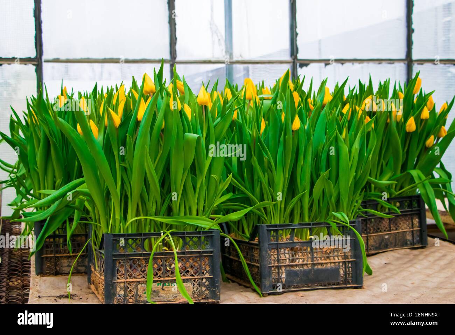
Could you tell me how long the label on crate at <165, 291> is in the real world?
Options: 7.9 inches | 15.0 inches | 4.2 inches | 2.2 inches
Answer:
7.9 inches
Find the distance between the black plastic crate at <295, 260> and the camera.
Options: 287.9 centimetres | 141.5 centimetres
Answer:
287.9 centimetres
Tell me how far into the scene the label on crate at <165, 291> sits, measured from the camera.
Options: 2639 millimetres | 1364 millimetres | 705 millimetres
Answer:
2639 millimetres
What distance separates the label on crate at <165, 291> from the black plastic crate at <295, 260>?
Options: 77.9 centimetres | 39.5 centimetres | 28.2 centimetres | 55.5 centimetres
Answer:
55.5 centimetres
